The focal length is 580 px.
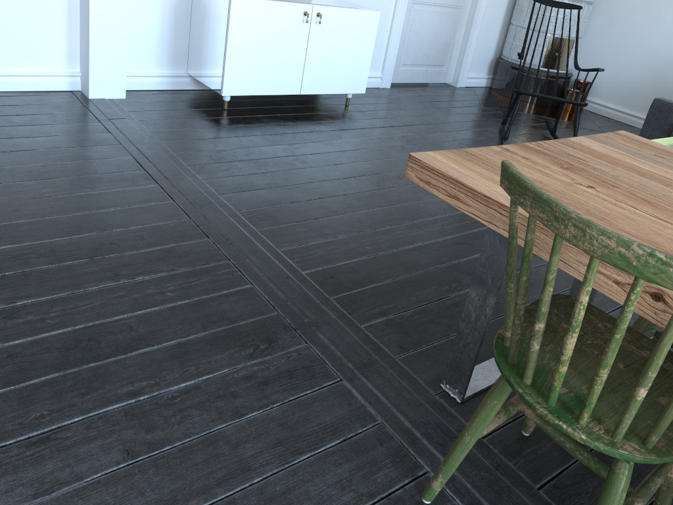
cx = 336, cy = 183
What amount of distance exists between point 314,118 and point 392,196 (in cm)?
125

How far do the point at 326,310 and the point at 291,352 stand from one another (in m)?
0.25

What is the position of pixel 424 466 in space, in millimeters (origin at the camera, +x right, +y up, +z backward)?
(215, -694, -1419)

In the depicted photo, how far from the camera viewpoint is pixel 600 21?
5.72m

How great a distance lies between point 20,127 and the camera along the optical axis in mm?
2961

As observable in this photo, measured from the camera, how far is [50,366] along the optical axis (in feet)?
4.96

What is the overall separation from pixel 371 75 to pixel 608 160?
3.66 m

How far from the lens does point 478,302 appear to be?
5.10ft

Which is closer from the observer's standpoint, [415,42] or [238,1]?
[238,1]

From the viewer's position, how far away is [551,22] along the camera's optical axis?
5478 mm

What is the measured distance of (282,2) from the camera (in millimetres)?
3683

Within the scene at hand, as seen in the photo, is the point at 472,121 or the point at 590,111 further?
the point at 590,111

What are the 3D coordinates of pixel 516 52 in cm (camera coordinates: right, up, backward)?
(178, 130, -573)

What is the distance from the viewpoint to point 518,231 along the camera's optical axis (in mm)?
1125

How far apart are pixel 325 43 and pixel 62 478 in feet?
10.7

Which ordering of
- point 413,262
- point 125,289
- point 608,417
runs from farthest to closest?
point 413,262
point 125,289
point 608,417

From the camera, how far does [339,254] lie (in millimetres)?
2317

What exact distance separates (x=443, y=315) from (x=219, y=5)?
2.47 metres

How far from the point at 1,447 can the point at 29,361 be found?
27cm

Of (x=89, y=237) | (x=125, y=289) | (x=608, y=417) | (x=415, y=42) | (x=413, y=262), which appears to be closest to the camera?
(x=608, y=417)

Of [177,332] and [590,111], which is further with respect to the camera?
[590,111]

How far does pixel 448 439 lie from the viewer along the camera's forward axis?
1505 mm

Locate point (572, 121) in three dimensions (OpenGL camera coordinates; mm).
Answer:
(2155, 561, -5279)
